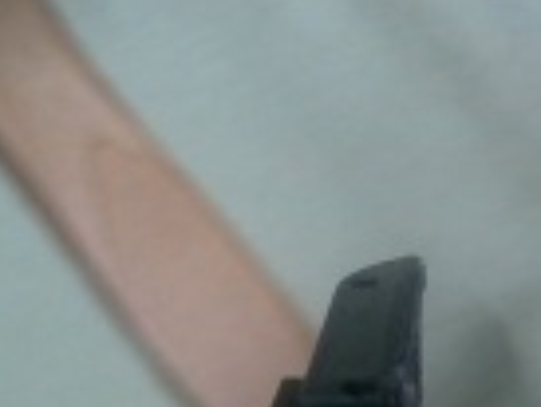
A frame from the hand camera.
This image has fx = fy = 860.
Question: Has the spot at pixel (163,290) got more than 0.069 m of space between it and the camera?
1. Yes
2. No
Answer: 1

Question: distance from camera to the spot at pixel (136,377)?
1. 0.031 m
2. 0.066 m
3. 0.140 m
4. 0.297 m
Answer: 3

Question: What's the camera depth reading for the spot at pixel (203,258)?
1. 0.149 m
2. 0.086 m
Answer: 1

